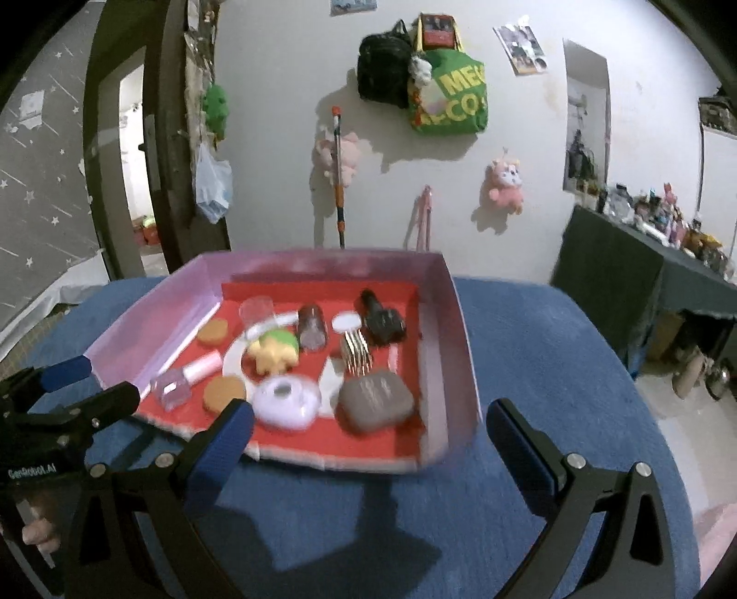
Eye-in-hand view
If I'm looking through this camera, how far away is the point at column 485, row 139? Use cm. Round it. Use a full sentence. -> Along the camera's viewing axis, the point at column 485, row 139 is 100 cm out.
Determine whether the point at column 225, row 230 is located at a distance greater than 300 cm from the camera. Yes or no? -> no
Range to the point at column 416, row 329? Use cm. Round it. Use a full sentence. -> The point at column 416, row 329 appears at a camera distance of 29 cm.
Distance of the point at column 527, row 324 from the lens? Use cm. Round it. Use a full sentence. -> The distance between the lens and the point at column 527, row 324 is 30 cm.
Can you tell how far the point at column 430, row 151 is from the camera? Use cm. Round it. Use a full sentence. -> From where the picture was taken, the point at column 430, row 151 is about 107 cm away.
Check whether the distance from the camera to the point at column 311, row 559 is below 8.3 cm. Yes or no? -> no
